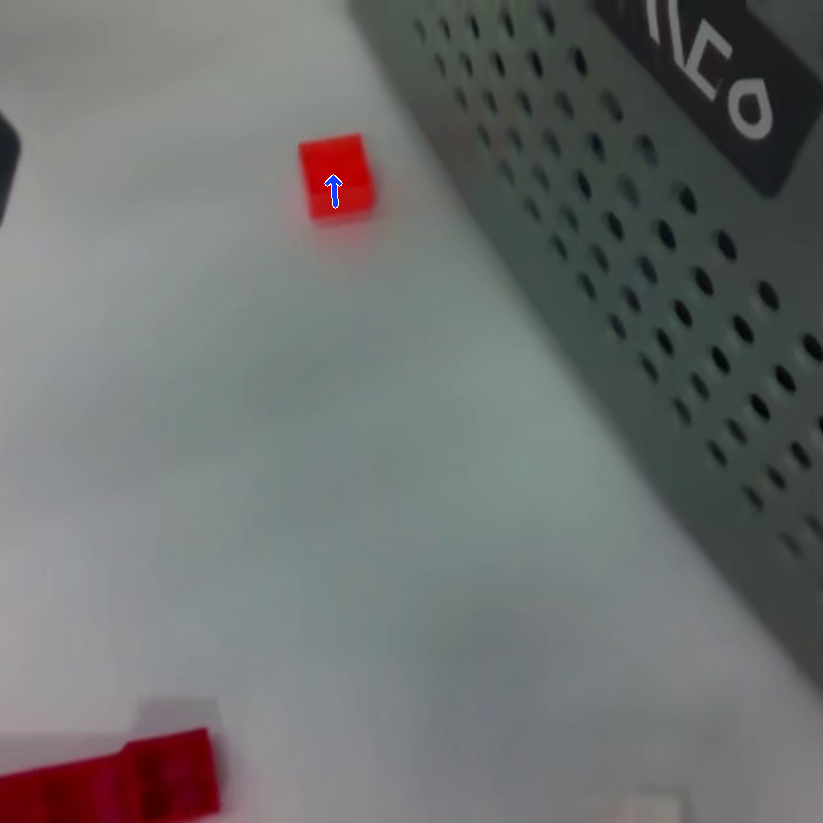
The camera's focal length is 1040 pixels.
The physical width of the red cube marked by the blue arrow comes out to 1.6 cm.
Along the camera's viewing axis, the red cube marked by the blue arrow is 24.5 cm out.
